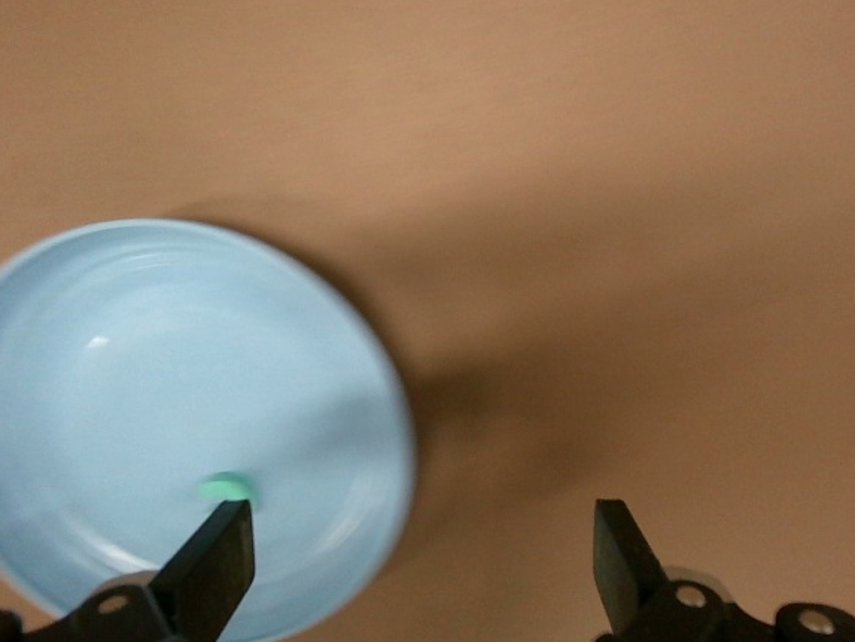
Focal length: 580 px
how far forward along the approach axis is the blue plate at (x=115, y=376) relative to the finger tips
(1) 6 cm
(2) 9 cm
(2)
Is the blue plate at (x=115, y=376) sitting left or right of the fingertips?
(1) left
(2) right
(1)
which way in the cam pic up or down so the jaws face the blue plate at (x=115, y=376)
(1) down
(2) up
(2)
